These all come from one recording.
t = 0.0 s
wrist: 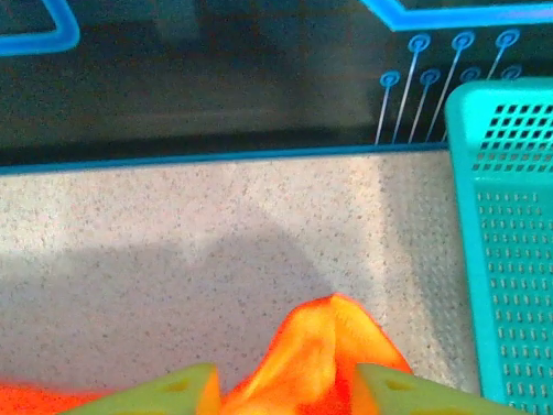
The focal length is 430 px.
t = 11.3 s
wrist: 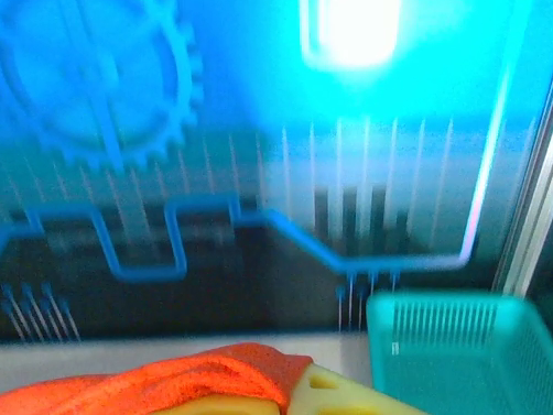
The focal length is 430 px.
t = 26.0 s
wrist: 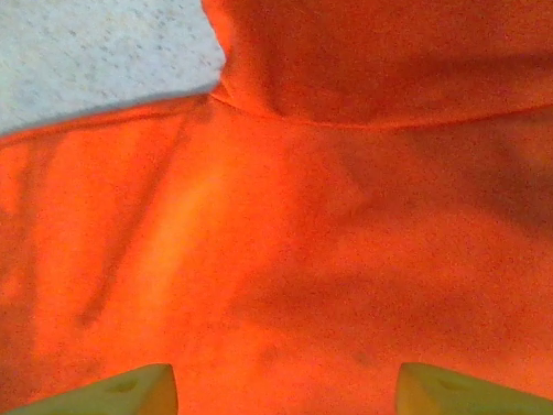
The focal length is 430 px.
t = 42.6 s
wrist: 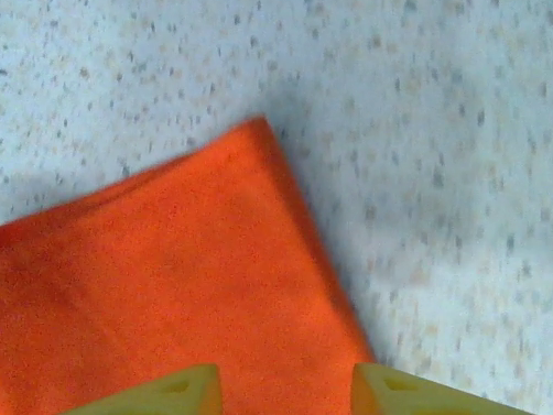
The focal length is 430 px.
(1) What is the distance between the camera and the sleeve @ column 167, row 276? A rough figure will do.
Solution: 15 cm
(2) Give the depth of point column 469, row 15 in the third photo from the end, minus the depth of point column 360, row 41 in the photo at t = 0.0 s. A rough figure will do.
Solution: 15 cm
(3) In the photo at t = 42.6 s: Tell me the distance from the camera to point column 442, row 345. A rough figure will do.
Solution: 13 cm
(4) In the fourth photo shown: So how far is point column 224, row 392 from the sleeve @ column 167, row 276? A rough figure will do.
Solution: 4 cm
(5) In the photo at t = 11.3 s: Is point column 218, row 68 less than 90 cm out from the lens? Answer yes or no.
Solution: yes
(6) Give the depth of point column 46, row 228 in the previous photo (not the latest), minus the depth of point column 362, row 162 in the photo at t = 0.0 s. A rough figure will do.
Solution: -14 cm
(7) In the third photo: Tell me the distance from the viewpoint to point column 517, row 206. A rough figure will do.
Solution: 16 cm
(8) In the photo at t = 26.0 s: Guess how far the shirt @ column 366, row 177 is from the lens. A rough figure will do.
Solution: 19 cm
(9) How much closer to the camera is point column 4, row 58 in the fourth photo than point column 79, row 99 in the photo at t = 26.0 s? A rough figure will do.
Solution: 14 cm
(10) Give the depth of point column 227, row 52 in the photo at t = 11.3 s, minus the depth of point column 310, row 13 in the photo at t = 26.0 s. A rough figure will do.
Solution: 34 cm
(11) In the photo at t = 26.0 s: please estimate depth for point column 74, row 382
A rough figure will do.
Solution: 31 cm
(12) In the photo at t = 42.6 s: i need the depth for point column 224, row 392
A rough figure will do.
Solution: 14 cm
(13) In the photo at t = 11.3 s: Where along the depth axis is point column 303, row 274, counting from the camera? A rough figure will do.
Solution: 73 cm
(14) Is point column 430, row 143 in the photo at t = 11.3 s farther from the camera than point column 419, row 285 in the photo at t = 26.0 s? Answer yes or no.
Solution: yes
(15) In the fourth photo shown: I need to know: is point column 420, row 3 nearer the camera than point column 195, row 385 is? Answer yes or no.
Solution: no
